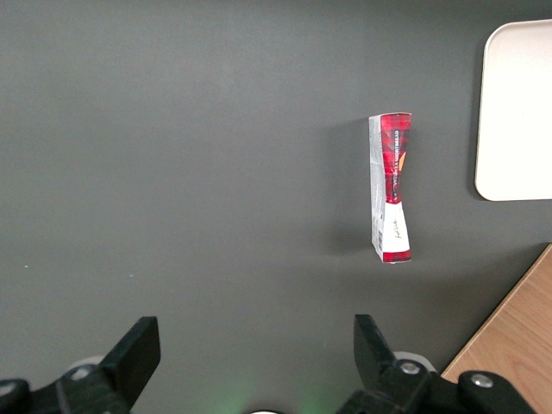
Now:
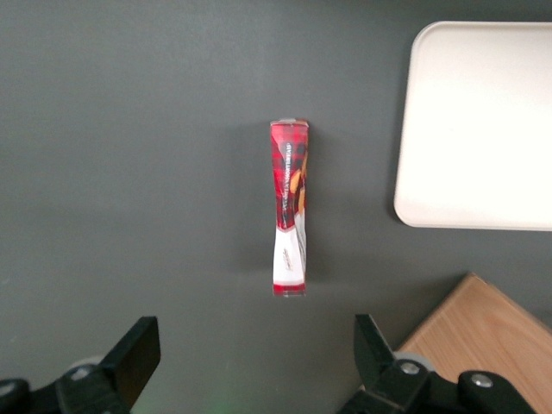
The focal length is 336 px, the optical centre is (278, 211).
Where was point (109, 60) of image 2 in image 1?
[227, 80]
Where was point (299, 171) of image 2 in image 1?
[405, 152]
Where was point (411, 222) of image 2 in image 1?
[491, 196]
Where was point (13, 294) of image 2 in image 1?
[139, 286]
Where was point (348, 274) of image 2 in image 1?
[434, 250]
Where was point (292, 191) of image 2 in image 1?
[400, 169]
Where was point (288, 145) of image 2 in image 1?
[396, 131]
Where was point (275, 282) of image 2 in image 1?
[385, 250]
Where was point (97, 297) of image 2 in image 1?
[210, 284]
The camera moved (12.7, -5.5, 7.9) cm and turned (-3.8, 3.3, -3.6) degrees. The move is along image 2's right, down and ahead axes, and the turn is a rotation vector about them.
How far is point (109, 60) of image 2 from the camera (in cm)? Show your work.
Same point in image 1: (227, 80)
Lens distortion: small
Corrected for the turn = (227, 80) rotated by (3.8, -3.3, 3.6) degrees = (215, 48)
Disparity in x = 215 - 109 = 106 px
Pixels from centre = 215 - 278 = -63 px
Depth = (focal length · move right - pixels from centre · move ahead) / disparity = (336 · 12.7 - (-63) · 7.9) / 106 = (4267.2 - (-497.7)) / 106 = 4764.9 / 106 = 45.0 cm
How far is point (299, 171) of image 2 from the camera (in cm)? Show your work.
Same point in image 1: (405, 152)
Lens distortion: small
Corrected for the turn = (405, 152) rotated by (3.8, -3.3, 3.6) degrees = (389, 138)
Disparity in x = 389 - 299 = 90 px
Pixels from centre = 389 - 278 = 111 px
Depth = (focal length · move right - pixels from centre · move ahead) / disparity = (336 · 12.7 - 111 · 7.9) / 90 = (4267.2 - 876.9) / 90 = 3390.3 / 90 = 37.7 cm
